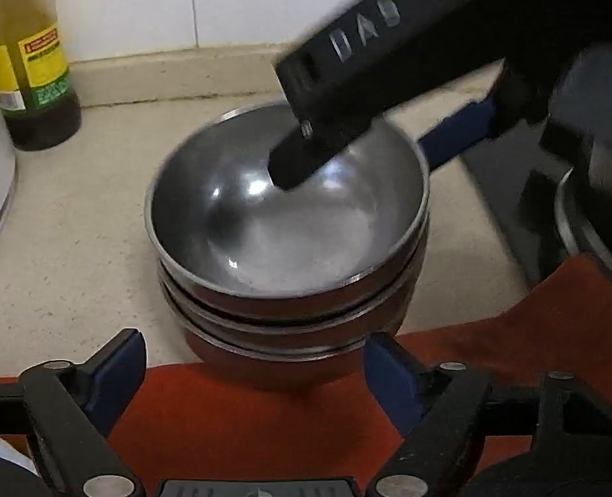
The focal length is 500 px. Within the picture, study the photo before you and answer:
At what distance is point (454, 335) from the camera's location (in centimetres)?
24.8

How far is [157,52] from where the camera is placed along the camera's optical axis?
39.9cm

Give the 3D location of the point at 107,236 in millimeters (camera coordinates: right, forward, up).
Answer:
(-125, 297, 7)

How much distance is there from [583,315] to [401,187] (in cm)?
11.6

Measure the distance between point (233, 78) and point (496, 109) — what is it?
0.27 m

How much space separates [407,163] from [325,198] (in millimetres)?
44

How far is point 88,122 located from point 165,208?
24.5 centimetres

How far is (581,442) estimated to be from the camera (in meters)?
0.07

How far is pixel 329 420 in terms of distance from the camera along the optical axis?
213 mm

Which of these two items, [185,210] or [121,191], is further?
[121,191]

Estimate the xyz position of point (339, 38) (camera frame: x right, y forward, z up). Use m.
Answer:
(0.009, 0.111, 0.050)

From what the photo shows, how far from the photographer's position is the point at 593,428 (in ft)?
0.26

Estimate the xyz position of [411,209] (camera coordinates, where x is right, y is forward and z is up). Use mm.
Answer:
(43, 198, 15)

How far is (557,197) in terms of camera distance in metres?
0.33

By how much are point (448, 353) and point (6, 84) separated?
353 mm

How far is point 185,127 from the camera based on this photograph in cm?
38.7

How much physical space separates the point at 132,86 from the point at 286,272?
279mm

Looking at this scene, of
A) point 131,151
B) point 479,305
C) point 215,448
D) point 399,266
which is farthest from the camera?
point 131,151

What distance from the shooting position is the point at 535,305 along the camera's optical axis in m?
0.24

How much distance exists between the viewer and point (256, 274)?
0.731 feet

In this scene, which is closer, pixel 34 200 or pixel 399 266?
pixel 399 266

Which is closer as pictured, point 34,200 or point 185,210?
point 185,210

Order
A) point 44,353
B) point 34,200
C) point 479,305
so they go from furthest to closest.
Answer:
point 34,200
point 479,305
point 44,353
